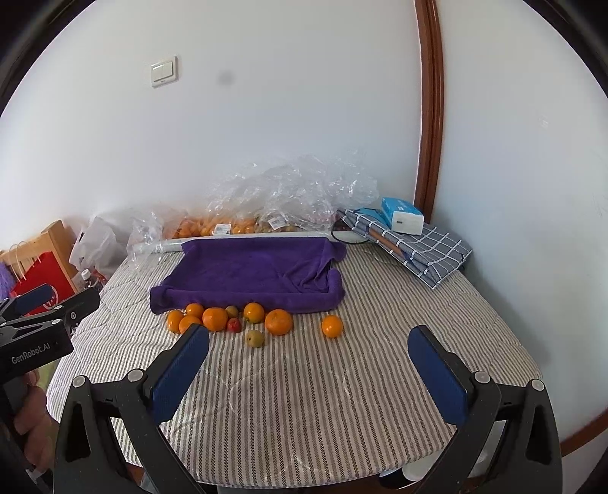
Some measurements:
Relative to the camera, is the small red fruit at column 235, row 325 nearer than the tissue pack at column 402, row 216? yes
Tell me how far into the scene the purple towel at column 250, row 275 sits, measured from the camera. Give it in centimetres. 48.1 cm
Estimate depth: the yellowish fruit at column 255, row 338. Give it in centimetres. 32.2 cm
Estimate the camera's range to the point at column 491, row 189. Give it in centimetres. 42.5 cm
